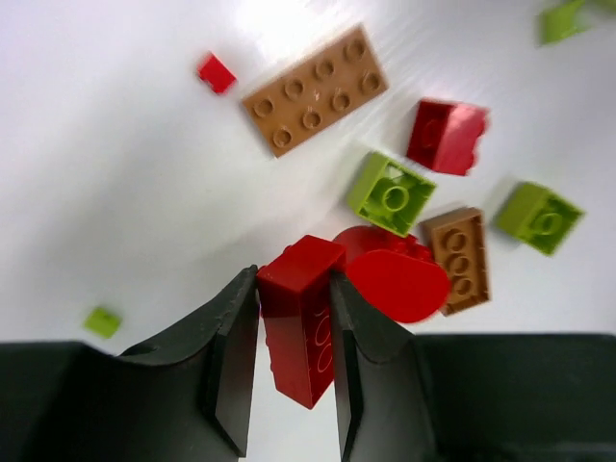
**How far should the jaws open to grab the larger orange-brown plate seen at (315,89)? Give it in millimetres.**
31 millimetres

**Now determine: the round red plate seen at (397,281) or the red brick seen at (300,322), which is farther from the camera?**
the round red plate

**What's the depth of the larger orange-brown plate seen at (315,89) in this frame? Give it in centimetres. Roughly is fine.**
17 centimetres

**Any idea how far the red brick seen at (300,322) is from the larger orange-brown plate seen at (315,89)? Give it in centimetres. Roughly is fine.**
11 centimetres

